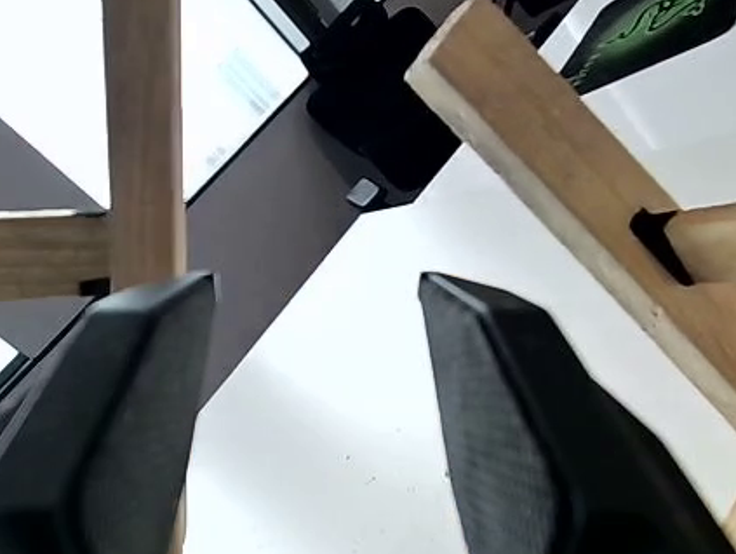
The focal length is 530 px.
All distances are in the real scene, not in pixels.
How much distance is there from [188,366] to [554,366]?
54 mm

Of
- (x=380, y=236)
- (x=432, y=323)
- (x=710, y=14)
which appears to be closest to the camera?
(x=432, y=323)

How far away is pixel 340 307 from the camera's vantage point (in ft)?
2.330

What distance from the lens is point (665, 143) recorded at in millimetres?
487

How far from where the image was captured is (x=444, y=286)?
0.087m

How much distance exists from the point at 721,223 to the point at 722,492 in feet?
0.489

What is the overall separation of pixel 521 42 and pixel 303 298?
683 millimetres

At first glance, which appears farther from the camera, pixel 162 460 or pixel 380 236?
pixel 380 236

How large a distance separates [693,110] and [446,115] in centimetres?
40.1

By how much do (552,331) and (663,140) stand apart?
1.620ft

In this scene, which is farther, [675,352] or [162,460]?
[675,352]

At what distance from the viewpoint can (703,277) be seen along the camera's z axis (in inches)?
7.51

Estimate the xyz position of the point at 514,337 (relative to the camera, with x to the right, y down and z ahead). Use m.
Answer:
(0.019, 0.008, 0.071)

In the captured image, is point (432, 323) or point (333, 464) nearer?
point (432, 323)

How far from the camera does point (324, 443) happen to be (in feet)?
1.644

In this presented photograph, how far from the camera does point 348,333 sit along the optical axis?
0.636 meters

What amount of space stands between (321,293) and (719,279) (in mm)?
644

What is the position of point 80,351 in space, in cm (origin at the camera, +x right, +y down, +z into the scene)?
(-3.7, 1.0, 6.5)

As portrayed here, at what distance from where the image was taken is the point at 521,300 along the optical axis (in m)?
0.081

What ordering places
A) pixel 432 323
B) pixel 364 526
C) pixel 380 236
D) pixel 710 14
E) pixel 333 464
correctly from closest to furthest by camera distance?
pixel 432 323
pixel 364 526
pixel 333 464
pixel 710 14
pixel 380 236

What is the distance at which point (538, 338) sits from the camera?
0.072 metres

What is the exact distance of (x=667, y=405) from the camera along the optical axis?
1.004 ft

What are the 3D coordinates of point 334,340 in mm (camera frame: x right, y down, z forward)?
(-41, 78, 651)
